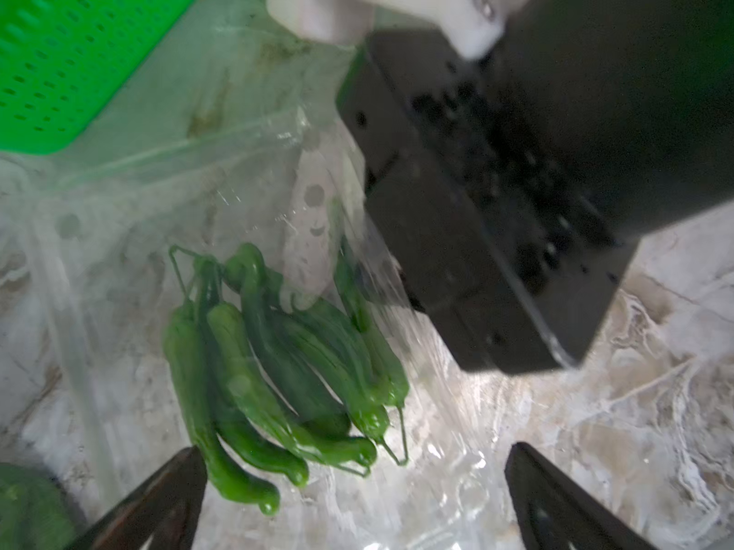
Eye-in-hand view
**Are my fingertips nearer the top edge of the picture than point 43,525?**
Yes.

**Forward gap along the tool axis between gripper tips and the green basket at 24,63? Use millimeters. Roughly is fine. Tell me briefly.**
The green basket is 103mm ahead.

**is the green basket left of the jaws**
Yes.

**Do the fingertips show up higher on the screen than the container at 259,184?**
No.

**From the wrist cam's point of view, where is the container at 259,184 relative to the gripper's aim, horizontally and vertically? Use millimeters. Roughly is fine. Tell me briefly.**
Jog 60mm to the left and 53mm up.

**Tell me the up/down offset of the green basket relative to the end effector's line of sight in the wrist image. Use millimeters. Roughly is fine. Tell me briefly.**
Roughly 108mm up.

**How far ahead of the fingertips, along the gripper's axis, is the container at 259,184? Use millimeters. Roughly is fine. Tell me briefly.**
133mm more.

